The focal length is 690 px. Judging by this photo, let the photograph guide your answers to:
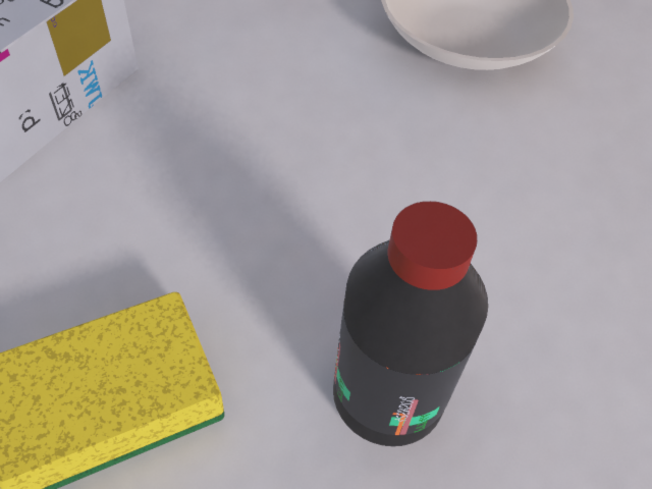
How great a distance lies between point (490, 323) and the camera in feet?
1.22

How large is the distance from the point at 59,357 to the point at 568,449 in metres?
0.25

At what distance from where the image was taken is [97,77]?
448 millimetres

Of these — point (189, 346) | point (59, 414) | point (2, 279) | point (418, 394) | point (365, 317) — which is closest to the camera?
point (365, 317)

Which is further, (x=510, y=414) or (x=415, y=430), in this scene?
(x=510, y=414)

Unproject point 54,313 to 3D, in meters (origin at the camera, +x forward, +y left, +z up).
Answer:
(0.363, 0.143, -0.036)

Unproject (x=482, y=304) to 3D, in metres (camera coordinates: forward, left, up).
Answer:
(0.265, -0.060, -0.023)

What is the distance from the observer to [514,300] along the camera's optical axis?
38.2cm

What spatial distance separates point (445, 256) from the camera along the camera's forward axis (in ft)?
0.77

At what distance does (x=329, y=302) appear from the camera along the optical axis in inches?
14.79

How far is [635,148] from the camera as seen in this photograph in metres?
0.46

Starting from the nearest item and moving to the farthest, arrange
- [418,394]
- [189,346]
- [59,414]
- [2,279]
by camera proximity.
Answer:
1. [418,394]
2. [59,414]
3. [189,346]
4. [2,279]

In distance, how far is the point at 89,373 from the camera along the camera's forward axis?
31.7cm

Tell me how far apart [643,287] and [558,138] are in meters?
0.12

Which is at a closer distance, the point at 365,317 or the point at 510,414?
the point at 365,317

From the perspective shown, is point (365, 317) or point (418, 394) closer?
point (365, 317)

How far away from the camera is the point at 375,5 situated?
1.770ft

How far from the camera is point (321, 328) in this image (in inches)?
14.40

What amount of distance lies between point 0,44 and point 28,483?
0.23 metres

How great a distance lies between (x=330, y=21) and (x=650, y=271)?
0.29 meters

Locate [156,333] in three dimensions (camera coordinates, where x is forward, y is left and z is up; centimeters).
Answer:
(33.1, 8.1, -4.3)

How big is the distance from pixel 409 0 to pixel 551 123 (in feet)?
0.49

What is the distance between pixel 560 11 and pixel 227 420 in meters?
0.38
